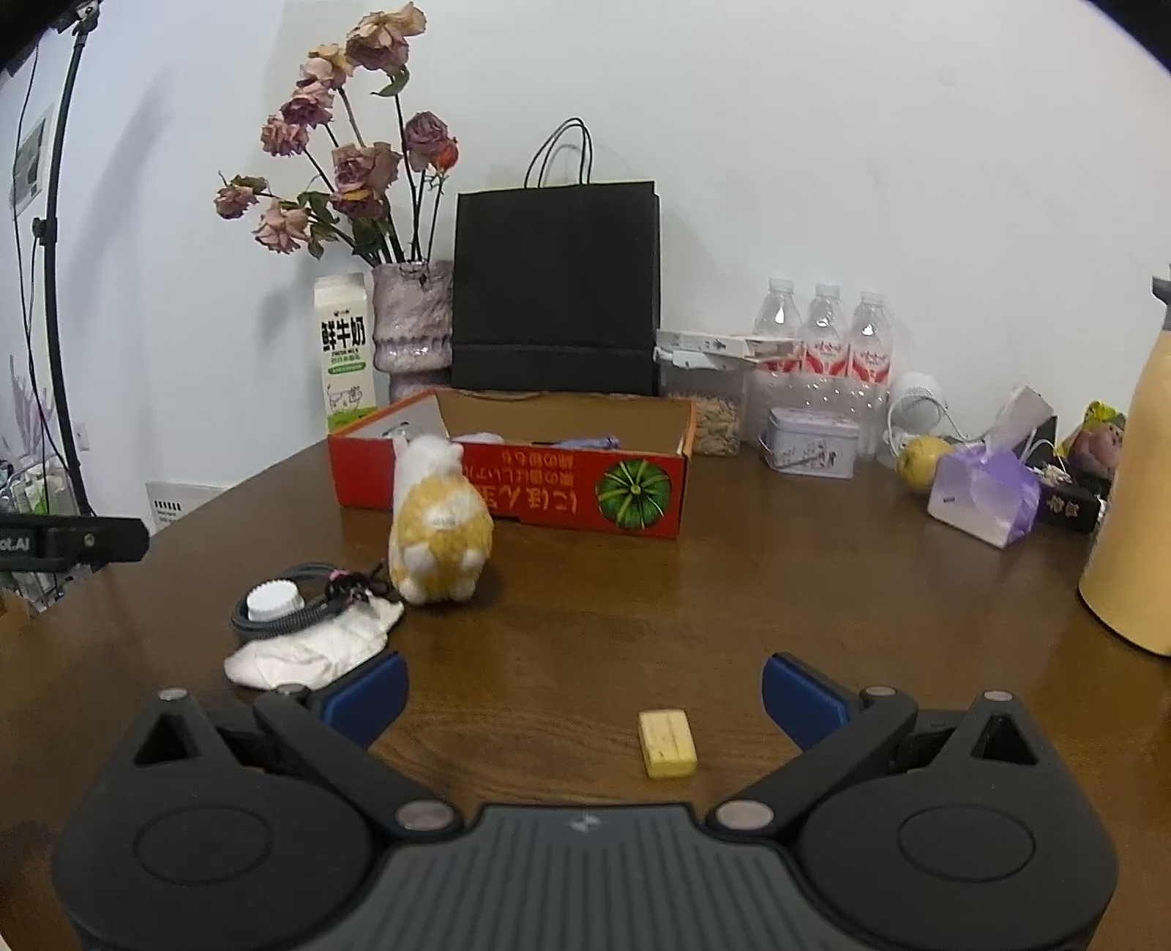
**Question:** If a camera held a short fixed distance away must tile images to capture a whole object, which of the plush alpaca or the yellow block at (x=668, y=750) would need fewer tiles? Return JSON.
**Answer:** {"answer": "the yellow block"}

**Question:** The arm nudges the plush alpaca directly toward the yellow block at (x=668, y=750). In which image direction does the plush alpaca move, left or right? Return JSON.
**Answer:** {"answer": "right"}

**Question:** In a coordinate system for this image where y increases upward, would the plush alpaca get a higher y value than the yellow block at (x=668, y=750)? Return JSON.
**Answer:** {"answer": "yes"}

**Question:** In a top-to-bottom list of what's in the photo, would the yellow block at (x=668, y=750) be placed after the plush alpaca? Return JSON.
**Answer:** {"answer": "yes"}

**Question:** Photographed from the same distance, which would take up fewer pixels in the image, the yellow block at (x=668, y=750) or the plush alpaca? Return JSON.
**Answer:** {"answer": "the yellow block"}

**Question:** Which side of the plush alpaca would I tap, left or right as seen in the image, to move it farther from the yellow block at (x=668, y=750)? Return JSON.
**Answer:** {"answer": "right"}

